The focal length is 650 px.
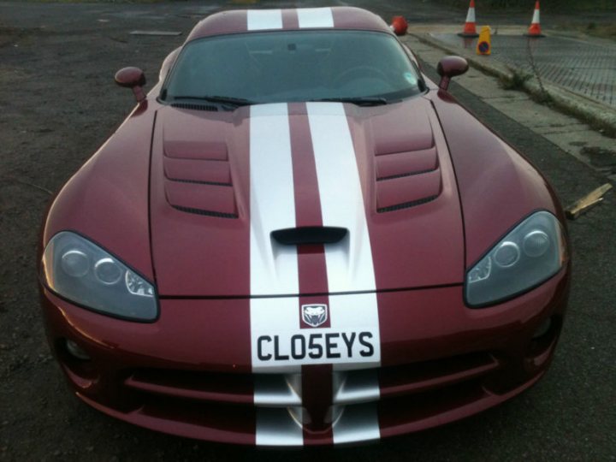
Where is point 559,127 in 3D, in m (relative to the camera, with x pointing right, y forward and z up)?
(2.31, 5.99, 0.95)

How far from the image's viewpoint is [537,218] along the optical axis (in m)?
2.24

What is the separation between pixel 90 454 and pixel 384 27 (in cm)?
278

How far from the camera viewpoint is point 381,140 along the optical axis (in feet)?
8.78

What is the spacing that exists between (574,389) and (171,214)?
1626 millimetres

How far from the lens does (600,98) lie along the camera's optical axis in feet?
22.2

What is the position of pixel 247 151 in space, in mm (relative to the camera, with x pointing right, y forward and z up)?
(-242, 2617, 321)

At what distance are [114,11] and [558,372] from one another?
1954 centimetres

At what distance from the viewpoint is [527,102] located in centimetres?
709

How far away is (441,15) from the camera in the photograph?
17922 mm

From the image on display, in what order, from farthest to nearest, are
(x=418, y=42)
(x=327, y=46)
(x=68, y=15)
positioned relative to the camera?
(x=68, y=15), (x=418, y=42), (x=327, y=46)

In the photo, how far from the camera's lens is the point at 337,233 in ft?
7.11

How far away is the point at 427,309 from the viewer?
6.40ft

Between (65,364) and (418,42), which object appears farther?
(418,42)

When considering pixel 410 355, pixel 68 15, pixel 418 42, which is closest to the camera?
pixel 410 355

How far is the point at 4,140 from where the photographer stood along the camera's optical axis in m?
5.81

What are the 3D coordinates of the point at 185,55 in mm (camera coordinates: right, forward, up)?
(-674, 3586, 965)

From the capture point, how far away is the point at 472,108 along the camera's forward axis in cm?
683

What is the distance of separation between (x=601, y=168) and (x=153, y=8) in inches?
720

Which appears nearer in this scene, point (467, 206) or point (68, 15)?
point (467, 206)

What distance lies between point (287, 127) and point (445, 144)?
0.67m

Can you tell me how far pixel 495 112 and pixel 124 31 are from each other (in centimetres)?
1017

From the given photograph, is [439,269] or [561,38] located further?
[561,38]
